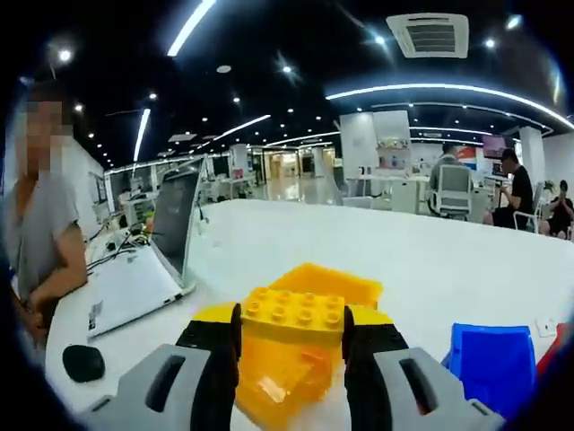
Please report the distance between the lens and pixel (x=242, y=137). Give it in feet. Round it. approximately 16 ft
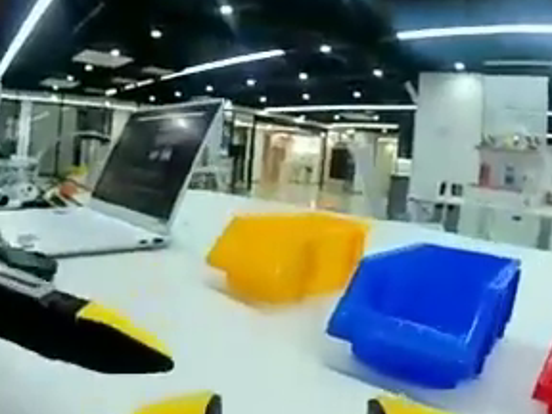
Please report the distance between the lens and pixel (x=541, y=81). Give it in feet. Round it. approximately 11 ft
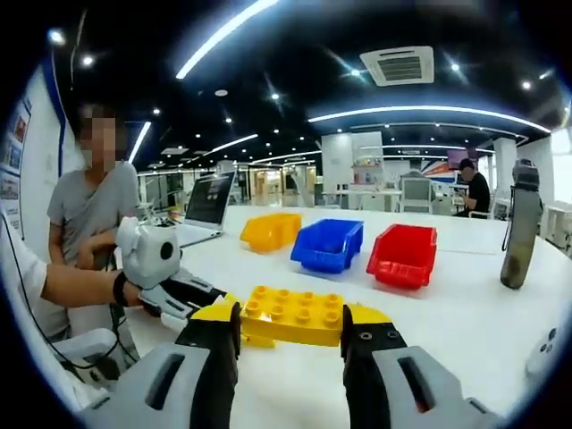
Please report the distance between the lens and pixel (x=233, y=100). Give it in feet. Round it. approximately 10 ft
